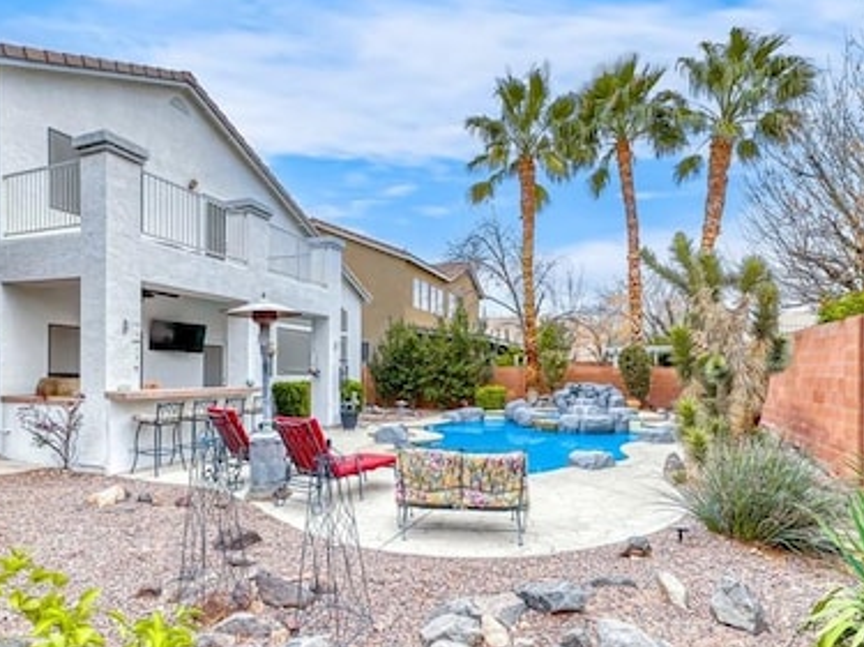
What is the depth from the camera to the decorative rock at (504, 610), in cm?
411.9
